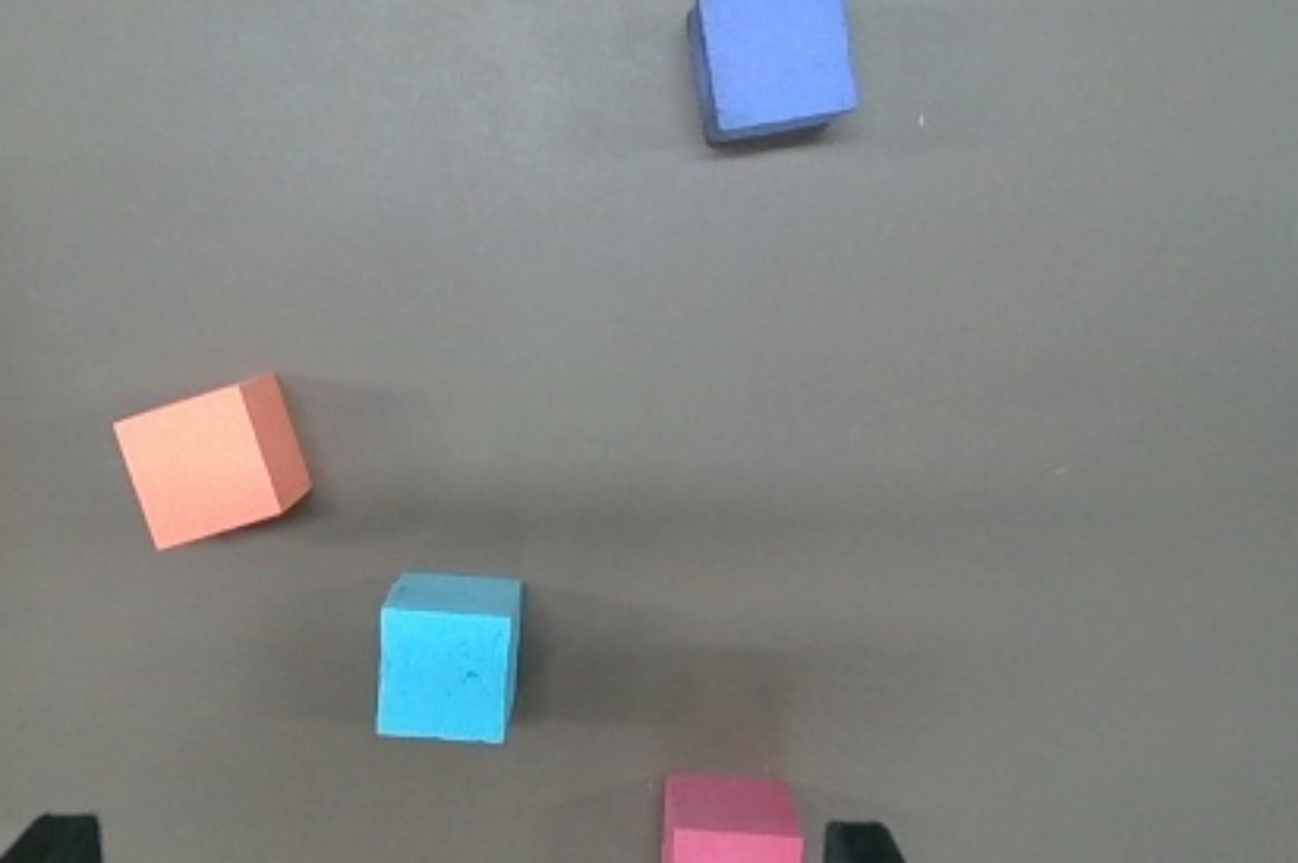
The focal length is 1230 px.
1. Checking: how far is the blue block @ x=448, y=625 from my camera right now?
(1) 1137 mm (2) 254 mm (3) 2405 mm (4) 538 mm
4
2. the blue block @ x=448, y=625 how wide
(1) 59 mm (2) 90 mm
1
